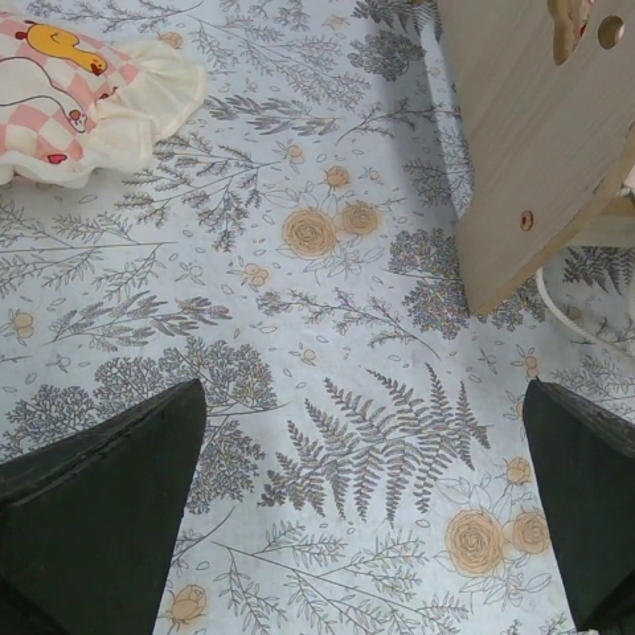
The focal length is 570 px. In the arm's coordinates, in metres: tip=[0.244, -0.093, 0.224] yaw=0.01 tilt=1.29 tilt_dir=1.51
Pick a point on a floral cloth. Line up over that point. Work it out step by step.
Floral cloth: pixel (248, 270)
Where the gripper would land: (281, 494)
Error right in the image ≈ -0.032 m
Error up in the image ≈ 0.146 m
Image right, in the arm's axes = (cos(yaw), sin(yaw)) = (cos(0.01), sin(0.01)) = (1.000, 0.010)
Image up, in the arm's axes = (-sin(yaw), cos(yaw)) = (-0.010, 1.000)
Move = error right · image right + error up · image up = -0.032 · (1.000, 0.010) + 0.146 · (-0.010, 1.000) = (-0.033, 0.146) m
Target = tip + move = (0.244, -0.093) + (-0.033, 0.146) = (0.211, 0.053) m
Length of the move = √((-0.033)² + 0.146²) = 0.150 m
Lined up before moving (within 0.02 m)? 0.150 ≥ 0.02, so no
